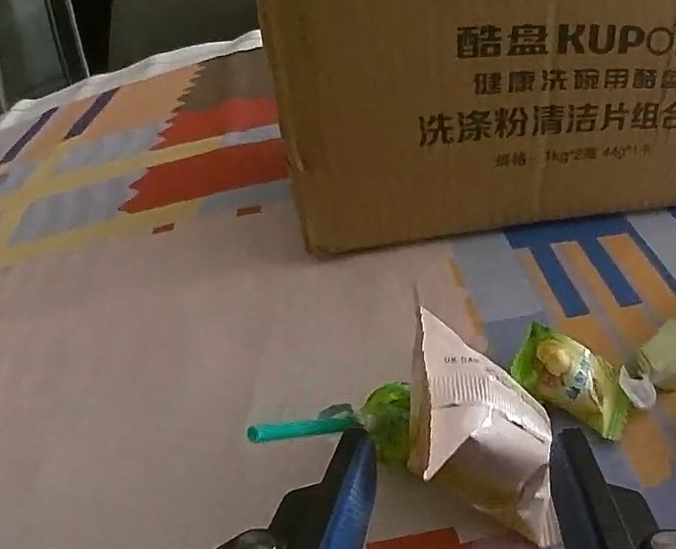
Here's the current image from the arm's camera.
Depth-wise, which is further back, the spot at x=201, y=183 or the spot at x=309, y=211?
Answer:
the spot at x=201, y=183
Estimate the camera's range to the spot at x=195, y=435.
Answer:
approximately 18.0 cm
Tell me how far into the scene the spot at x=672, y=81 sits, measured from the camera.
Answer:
approximately 18.3 cm
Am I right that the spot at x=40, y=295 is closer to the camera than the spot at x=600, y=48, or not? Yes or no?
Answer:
no
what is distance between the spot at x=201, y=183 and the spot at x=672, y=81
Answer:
approximately 26.0 cm
